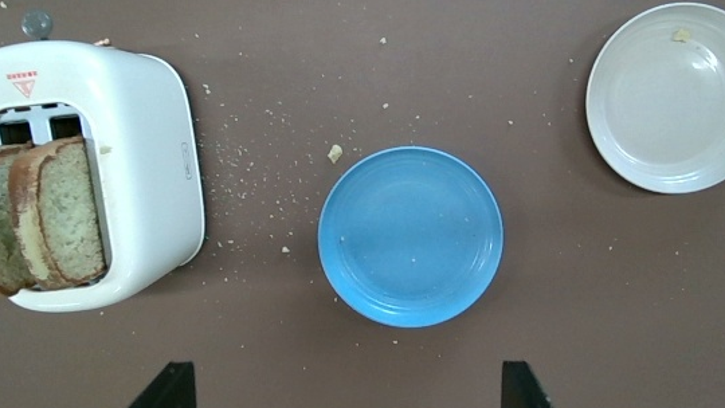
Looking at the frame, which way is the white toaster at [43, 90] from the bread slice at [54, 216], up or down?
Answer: up
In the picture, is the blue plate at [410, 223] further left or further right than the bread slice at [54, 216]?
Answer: right
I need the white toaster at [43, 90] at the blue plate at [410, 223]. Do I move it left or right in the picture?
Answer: right
